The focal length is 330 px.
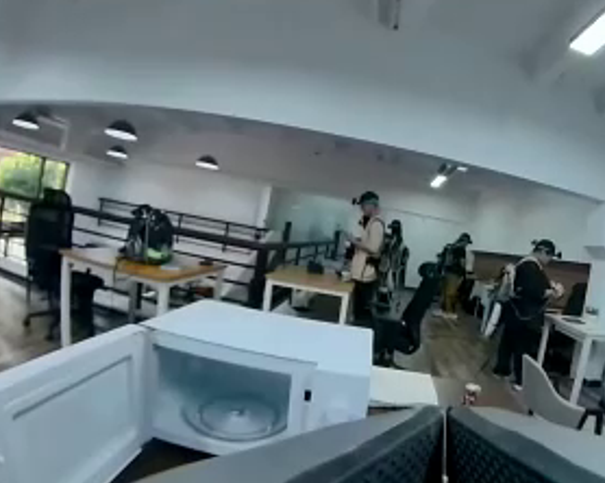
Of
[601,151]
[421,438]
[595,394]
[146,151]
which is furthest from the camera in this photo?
[146,151]

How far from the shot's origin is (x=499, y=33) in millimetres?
2416

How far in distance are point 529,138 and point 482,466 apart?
3519 mm

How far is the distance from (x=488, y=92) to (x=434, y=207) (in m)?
2.365

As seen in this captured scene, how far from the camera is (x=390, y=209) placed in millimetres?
4967

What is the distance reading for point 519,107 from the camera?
264.8 cm

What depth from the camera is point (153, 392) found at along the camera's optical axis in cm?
64.4

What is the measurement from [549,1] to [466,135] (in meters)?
1.424

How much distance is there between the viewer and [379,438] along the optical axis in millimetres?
79

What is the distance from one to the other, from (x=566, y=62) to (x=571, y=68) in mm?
440

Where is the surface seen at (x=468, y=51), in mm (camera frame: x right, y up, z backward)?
(1518, 1979, -2744)

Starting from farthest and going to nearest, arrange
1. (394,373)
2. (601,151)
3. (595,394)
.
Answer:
(601,151), (595,394), (394,373)

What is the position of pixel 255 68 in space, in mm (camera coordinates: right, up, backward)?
(-536, 1658, -3175)

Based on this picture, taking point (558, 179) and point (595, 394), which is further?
point (558, 179)

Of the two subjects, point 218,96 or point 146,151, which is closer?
point 218,96

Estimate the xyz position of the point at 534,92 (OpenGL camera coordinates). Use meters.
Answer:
(2.235, 1.611, -2.606)

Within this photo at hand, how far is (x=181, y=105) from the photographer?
10.908 ft

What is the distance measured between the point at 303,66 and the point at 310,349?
10.139 ft

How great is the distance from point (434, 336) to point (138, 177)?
5.228m

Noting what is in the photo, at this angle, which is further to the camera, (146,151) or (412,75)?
(146,151)

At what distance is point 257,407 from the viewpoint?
760 millimetres

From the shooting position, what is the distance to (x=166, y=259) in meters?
2.623

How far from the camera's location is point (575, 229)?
3.175 metres
